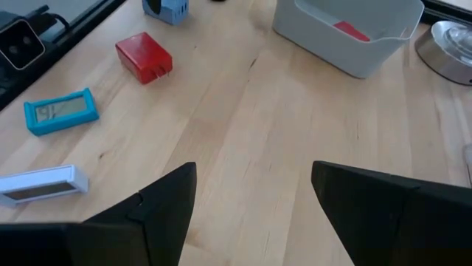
Operator: If the teal clock drifted to the right in the image and the block near (144,58) didn't move, would the two get closer horizontally?
Robot: Yes
Operator: To shift the view from the teal clock toward the block near (144,58), should the camera pan left or right?
Robot: Right
Operator: If the photo were rotated 90 degrees clockwise, which would be further right: the teal clock or the block near (144,58)?
Robot: The block
Operator: If objects were handed over in order from the top of the image to the bottom, which of the teal clock or the block near (144,58) would be handed over first?
Robot: The block
